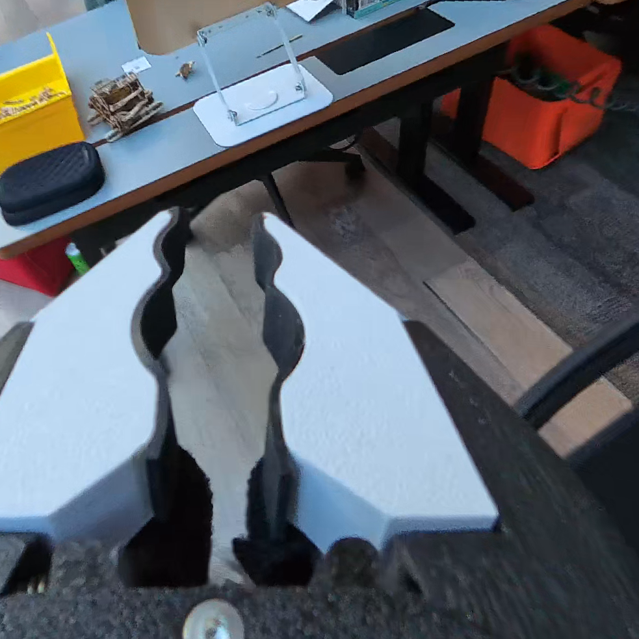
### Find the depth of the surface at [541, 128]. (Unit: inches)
I'd say 65.3 inches.

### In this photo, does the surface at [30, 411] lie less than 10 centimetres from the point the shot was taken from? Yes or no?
Yes

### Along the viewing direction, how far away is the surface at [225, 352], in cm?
Maybe 150.8 centimetres.

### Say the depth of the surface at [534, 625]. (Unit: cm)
6.2 centimetres, roughly.

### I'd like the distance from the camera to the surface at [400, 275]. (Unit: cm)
Somewhere near 162.3 centimetres.

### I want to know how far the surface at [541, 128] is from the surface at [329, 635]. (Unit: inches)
About 72.1 inches.

